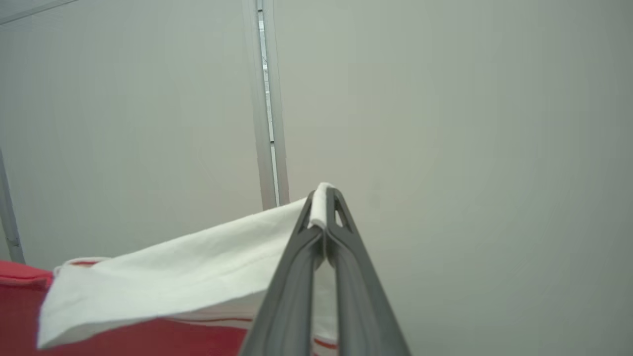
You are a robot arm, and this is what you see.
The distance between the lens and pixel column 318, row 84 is 25.2 inches.
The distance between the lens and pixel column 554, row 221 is 22.0 inches.
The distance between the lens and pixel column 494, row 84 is 21.9 inches.
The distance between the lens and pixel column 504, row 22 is 21.2 inches.
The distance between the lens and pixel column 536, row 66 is 21.1 inches.
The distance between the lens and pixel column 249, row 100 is 26.3 inches.
